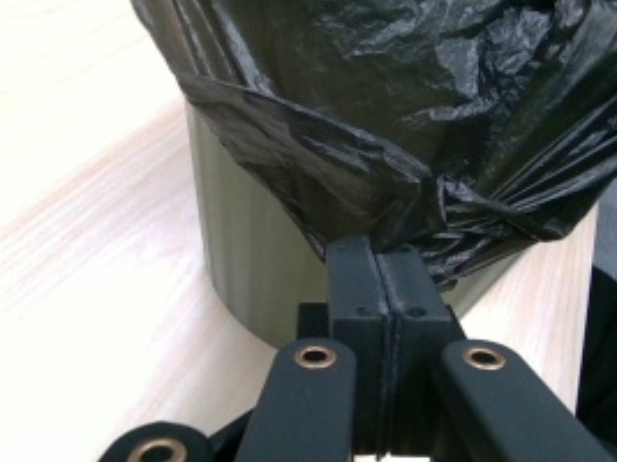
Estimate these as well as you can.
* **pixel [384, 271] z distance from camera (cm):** 10.0
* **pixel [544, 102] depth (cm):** 11.3
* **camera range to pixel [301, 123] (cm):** 11.6
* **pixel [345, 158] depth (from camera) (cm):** 11.8
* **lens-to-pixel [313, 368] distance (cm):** 7.0
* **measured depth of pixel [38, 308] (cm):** 25.2
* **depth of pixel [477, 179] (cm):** 12.0
